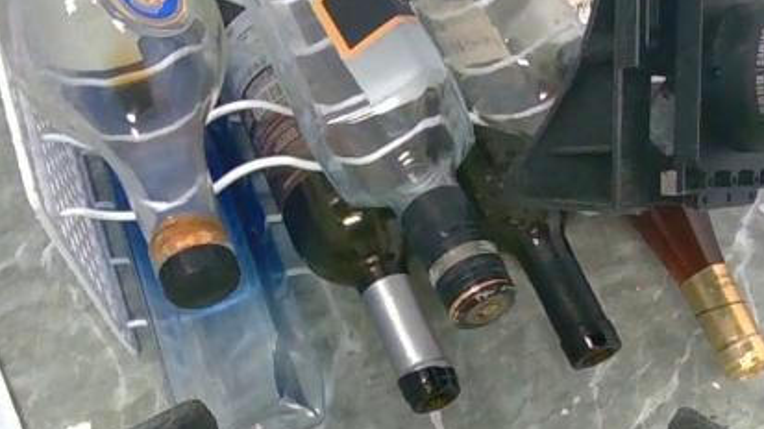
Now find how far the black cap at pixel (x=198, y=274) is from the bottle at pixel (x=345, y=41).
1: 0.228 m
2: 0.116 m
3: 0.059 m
2
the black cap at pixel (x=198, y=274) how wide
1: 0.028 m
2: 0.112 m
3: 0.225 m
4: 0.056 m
1
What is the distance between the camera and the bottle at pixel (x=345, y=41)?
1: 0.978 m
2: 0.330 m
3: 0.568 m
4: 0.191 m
2
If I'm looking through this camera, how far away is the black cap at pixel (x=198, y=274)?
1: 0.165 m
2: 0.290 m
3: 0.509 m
2
